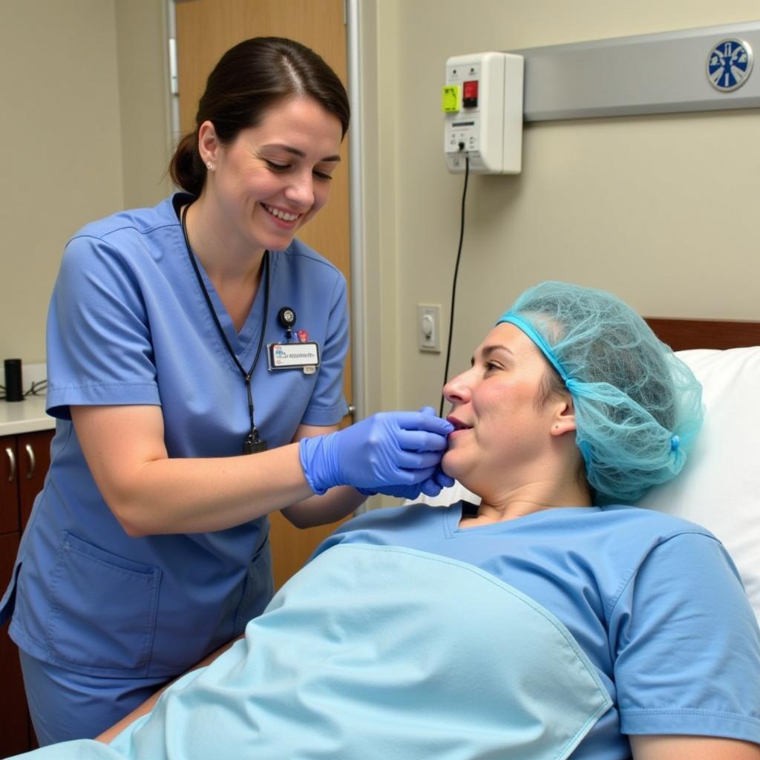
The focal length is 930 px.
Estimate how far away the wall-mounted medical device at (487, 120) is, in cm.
206.4
